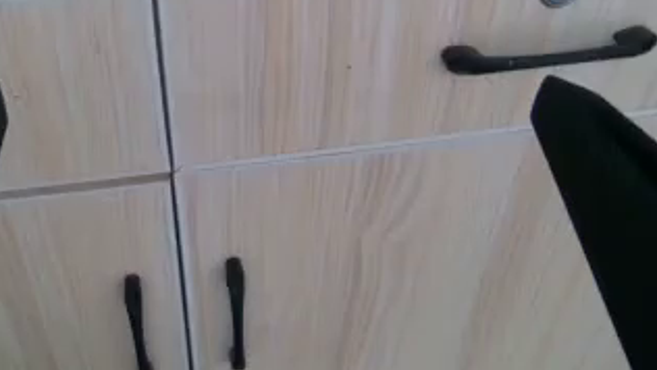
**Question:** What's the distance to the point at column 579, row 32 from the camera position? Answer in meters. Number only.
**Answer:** 0.420

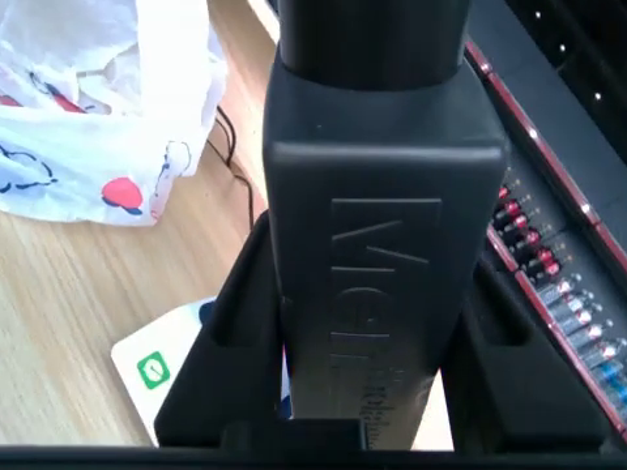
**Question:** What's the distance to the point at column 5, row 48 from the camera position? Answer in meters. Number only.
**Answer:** 0.334

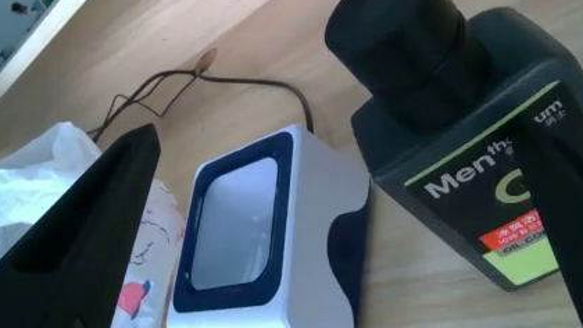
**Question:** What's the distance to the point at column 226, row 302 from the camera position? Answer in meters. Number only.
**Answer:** 0.217

